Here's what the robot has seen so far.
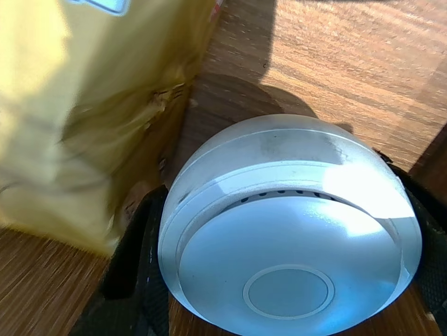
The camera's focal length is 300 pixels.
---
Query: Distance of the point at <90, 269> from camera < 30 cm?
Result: yes
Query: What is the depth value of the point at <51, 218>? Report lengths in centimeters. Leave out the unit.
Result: 12.3
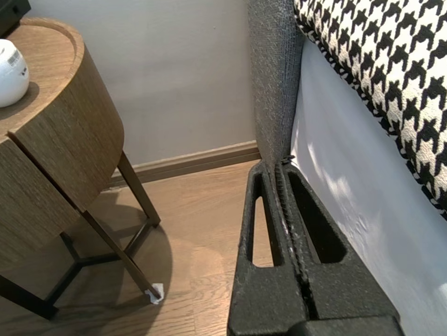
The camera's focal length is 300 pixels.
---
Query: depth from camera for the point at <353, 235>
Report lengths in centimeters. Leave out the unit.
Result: 35.3
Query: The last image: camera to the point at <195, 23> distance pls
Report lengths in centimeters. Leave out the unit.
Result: 61.5
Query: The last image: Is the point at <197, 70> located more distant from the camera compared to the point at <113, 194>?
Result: no
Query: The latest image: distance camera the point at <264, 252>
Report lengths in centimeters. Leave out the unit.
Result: 75.6
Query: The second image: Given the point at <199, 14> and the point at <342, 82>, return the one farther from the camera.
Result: point at <199, 14>
